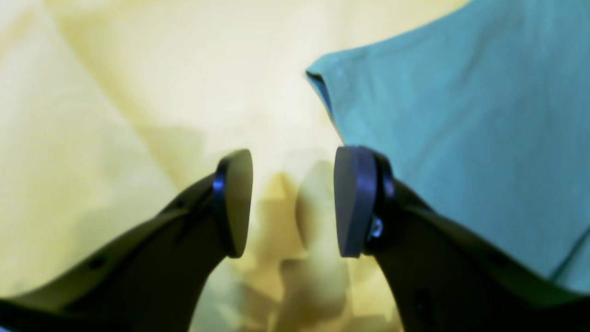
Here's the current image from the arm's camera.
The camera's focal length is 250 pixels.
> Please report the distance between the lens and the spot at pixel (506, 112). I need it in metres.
0.186 m.
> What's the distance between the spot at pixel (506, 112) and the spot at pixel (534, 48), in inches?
2.5 in.
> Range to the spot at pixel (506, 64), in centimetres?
18.8 cm.
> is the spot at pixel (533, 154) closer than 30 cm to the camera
Yes.
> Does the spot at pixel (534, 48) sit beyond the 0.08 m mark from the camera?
Yes.
